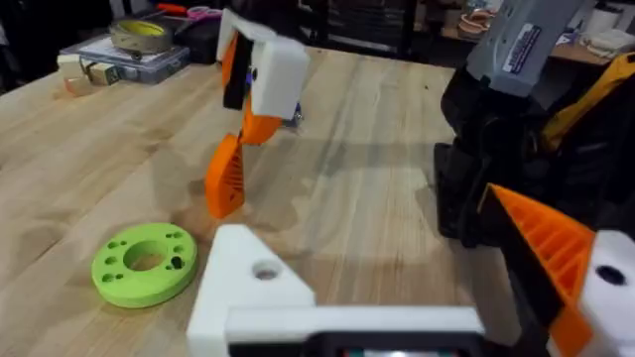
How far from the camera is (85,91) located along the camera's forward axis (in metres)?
0.606

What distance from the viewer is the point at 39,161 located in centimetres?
45.9

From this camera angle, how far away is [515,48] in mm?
326

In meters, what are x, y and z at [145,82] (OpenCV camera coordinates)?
(-0.310, -0.182, 0.662)

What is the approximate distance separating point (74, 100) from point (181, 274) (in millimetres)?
445

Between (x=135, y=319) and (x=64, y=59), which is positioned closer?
(x=135, y=319)

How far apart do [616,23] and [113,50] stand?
2.127 meters

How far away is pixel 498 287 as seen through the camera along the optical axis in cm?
36.0

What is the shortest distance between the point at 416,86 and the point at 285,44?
54.9 centimetres

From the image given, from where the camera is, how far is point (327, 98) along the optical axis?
67.8 cm

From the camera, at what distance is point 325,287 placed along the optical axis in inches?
13.49

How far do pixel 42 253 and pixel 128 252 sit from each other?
0.089m

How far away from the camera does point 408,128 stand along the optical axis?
0.607 metres

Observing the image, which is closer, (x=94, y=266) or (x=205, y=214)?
(x=94, y=266)

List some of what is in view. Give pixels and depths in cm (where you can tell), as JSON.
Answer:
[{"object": "holder", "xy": [248, 288]}, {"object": "green disc", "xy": [144, 263], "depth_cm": 34.5}]

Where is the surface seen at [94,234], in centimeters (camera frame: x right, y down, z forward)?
(-22.6, 5.4, 37.1)

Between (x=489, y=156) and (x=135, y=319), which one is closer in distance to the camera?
(x=135, y=319)

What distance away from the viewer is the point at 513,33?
0.324m
